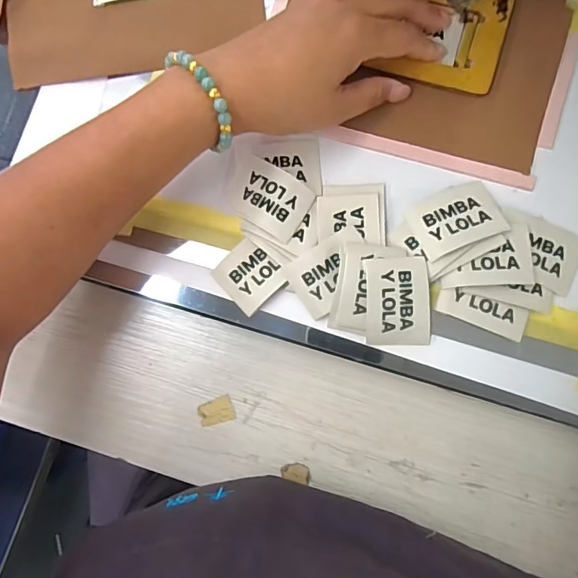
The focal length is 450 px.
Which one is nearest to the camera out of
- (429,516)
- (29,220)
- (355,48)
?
(29,220)

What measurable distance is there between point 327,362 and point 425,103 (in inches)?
7.51

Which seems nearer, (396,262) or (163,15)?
(396,262)

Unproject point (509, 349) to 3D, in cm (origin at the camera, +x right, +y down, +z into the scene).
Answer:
(14.0, 3.8, 28.9)

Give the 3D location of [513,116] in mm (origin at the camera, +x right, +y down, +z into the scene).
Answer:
(152, -117, 308)

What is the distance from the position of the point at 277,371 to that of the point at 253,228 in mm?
102

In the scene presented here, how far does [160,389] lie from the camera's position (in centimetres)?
32.5

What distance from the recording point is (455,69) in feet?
1.01

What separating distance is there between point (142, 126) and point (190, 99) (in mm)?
30

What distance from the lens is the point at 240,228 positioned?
1.016 feet

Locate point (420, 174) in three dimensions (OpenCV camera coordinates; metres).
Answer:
(0.090, -0.078, 0.310)

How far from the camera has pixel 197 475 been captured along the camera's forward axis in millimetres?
314

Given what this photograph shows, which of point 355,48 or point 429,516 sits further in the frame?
point 429,516

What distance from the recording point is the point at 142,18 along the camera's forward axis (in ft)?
1.11

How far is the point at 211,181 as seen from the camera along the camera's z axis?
32.0cm

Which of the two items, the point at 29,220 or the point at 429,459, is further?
the point at 429,459

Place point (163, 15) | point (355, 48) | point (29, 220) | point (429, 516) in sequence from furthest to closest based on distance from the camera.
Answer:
point (163, 15)
point (429, 516)
point (355, 48)
point (29, 220)

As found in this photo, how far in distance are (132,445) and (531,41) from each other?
0.40 m

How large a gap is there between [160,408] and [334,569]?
0.557 feet

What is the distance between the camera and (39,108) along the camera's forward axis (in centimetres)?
33.5

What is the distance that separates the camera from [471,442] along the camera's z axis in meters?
0.30

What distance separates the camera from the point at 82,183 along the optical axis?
0.24 m

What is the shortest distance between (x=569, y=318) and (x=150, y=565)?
0.28m
